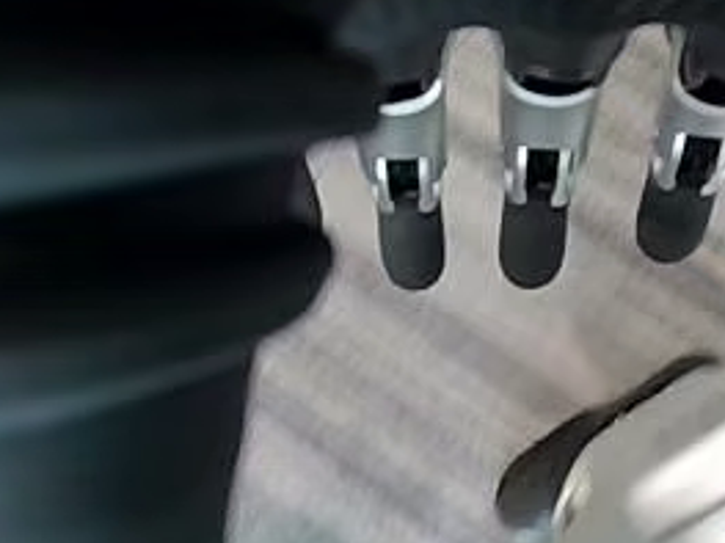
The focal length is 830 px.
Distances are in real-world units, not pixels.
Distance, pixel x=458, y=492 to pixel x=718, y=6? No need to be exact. 20 inches or so.
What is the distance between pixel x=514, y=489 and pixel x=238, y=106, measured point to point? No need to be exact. About 20 inches, straight-line.
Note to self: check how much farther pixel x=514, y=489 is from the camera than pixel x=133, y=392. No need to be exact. Estimated 19 inches.
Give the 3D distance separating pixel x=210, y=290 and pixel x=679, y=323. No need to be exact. approx 21 inches
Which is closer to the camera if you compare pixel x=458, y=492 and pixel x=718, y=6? Should be pixel x=718, y=6.
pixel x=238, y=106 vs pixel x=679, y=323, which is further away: Pixel x=679, y=323 is further.
